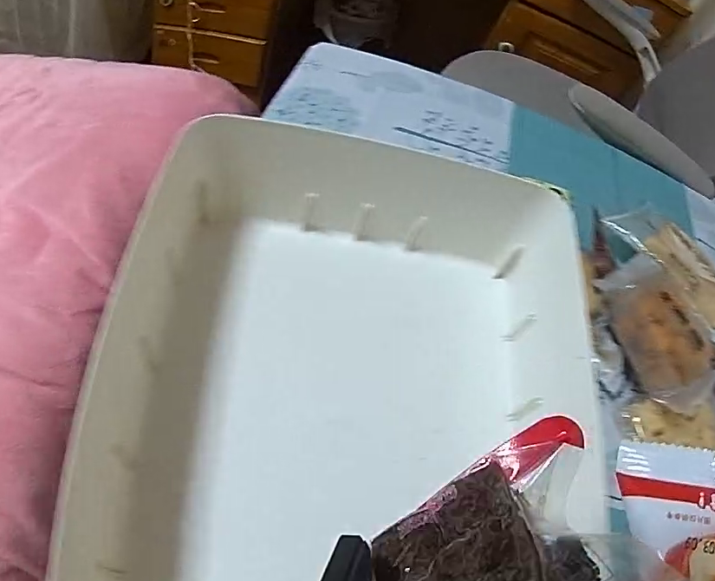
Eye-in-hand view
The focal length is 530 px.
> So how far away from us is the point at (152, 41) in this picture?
132.4 centimetres
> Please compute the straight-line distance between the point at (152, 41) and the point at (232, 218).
127.3 centimetres
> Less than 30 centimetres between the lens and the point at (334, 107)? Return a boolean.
false
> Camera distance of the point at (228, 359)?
31.7 centimetres
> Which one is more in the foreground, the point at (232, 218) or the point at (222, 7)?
the point at (232, 218)
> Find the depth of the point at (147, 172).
56.2 centimetres
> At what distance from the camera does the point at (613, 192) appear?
50.2 centimetres
